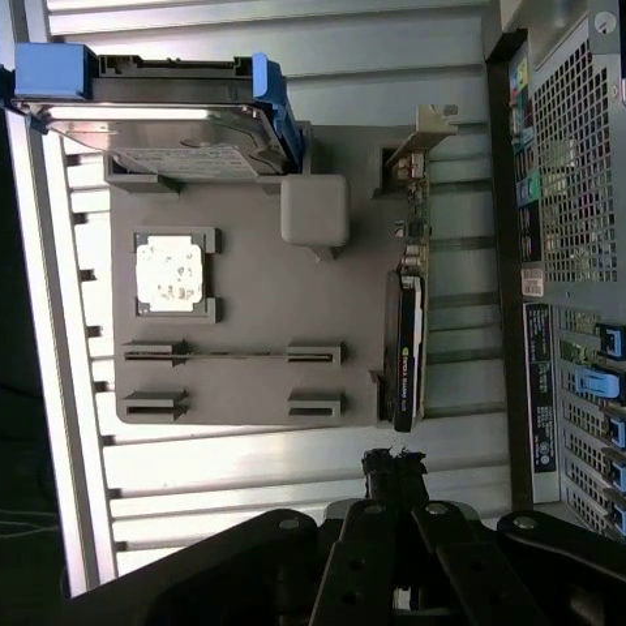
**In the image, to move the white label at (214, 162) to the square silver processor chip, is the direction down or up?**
down

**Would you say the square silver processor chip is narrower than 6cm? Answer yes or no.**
yes

